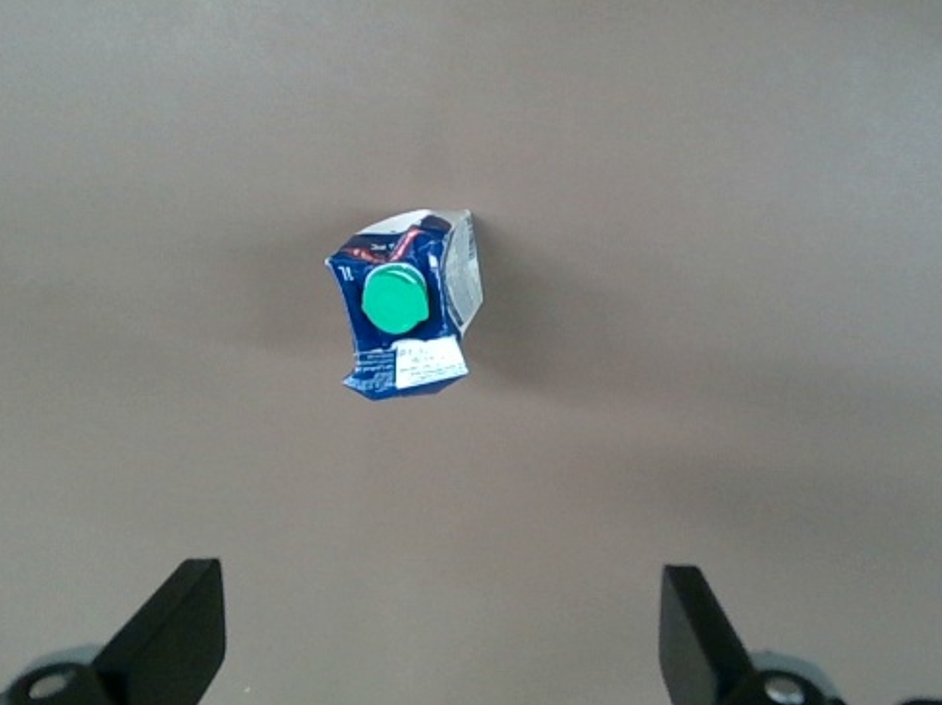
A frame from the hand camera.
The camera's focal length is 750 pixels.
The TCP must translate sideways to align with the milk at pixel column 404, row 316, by 0.03 metres to the left.
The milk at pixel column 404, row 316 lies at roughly 0.36 metres from the camera.
